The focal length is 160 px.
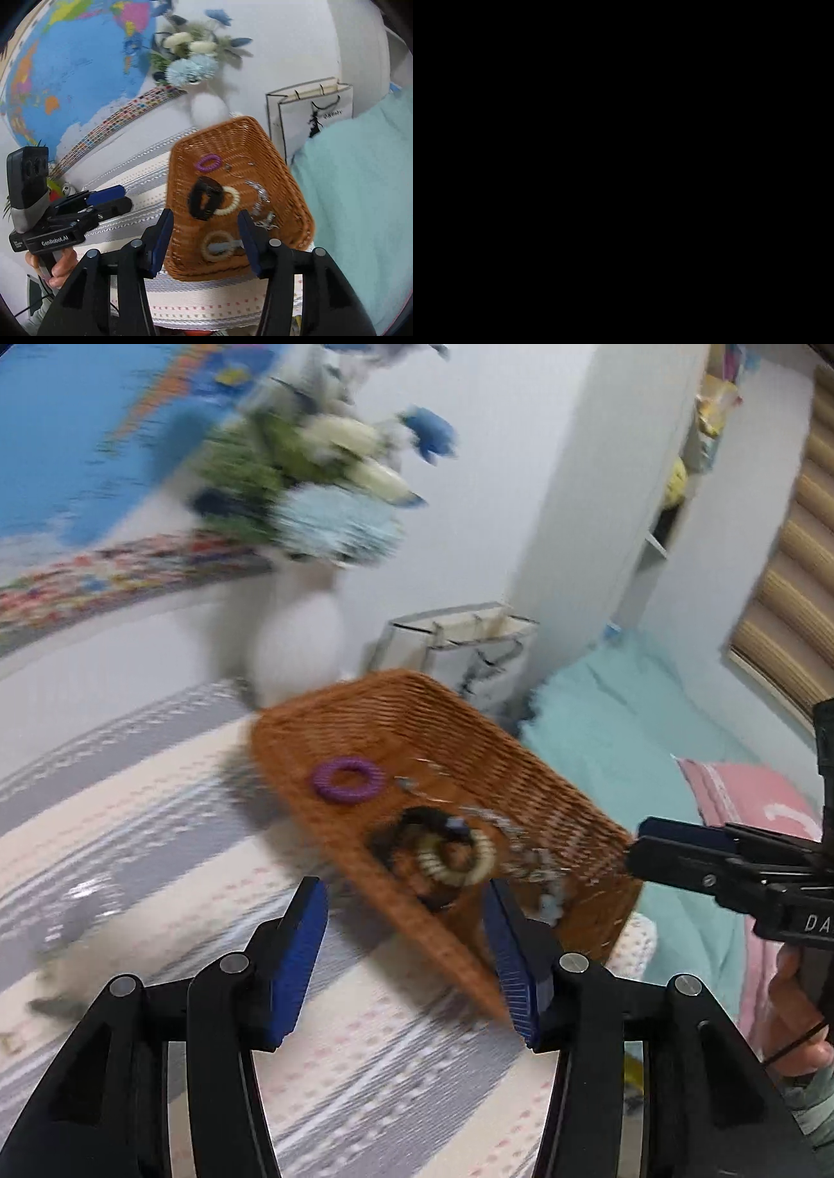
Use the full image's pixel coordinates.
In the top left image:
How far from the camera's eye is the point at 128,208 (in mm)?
159

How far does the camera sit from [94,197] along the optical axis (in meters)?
0.178

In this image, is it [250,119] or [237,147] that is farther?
[237,147]

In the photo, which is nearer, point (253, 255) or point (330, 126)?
point (253, 255)

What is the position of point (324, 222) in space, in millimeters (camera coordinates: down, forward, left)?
(77, 183, -181)

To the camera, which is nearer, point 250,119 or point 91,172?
point 250,119

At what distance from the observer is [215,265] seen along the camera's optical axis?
0.507 feet

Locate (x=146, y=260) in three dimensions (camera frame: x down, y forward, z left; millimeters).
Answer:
(45, 69, 31)

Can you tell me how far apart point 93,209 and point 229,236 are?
7.09 inches

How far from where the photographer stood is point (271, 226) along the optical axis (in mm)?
201

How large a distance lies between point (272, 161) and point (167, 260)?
0.677ft

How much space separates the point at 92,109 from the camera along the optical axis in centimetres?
38.5

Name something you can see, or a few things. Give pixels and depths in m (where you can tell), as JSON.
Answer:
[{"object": "pale blue hair clip", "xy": [222, 246], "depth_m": 0.203}, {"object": "purple coil hair tie", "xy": [208, 163]}, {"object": "cream bead bracelet", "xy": [230, 200]}]

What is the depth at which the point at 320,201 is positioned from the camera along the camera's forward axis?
200 millimetres

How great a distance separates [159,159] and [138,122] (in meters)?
0.140

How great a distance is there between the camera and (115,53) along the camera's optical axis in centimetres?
28.9

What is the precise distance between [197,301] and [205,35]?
50.0cm

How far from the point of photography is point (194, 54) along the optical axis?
260mm
